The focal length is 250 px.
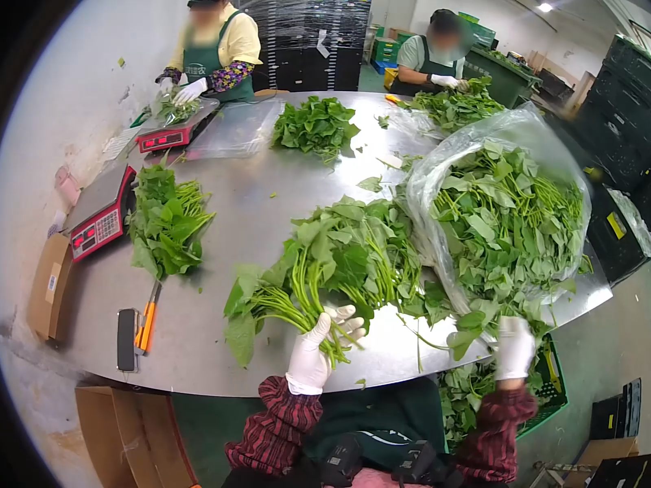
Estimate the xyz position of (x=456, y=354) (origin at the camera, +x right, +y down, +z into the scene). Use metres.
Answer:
(0.269, 0.234, 0.434)

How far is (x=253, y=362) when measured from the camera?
0.465 meters

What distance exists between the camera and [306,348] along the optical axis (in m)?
0.327

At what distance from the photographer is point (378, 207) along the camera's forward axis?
0.574 metres

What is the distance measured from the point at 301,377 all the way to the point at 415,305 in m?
0.316

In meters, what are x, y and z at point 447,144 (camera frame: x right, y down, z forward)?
(0.296, -0.256, 0.536)

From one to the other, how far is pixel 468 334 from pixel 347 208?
0.390 metres

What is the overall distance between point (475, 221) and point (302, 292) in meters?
0.379

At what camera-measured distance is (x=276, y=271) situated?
0.396m

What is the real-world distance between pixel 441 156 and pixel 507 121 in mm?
227

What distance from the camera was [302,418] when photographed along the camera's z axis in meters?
0.297

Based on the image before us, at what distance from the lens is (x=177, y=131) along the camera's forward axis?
83.5 cm

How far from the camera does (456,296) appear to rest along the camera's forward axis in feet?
1.673

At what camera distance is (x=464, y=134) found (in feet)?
1.717

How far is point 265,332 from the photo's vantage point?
0.483 meters

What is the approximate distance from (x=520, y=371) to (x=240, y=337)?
1.440 feet

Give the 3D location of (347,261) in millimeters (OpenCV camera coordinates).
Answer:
(42, 33, 478)

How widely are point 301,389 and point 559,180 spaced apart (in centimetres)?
82.2
